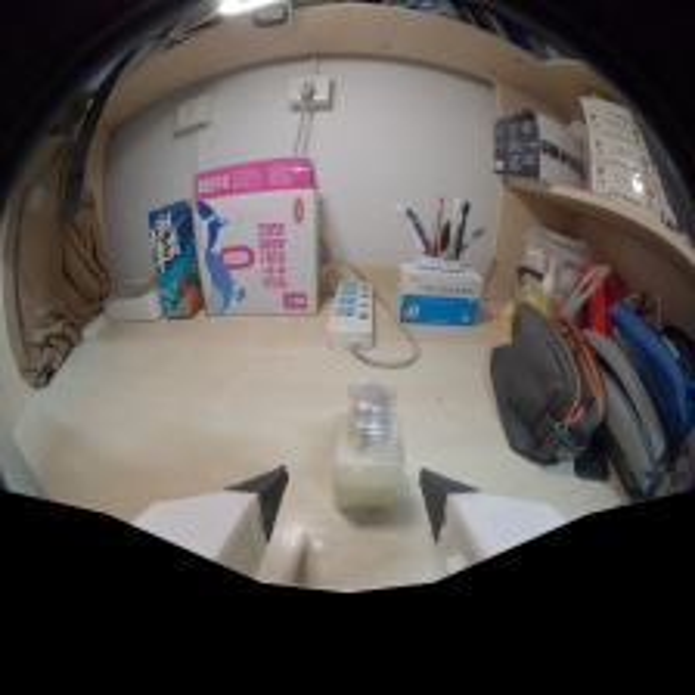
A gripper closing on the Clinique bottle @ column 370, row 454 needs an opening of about 1.7 inches.
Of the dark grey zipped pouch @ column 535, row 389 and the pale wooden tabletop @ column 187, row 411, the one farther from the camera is the pale wooden tabletop.
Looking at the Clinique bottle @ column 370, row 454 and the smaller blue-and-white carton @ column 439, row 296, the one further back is the smaller blue-and-white carton.
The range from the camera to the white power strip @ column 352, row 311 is 16.9 inches.
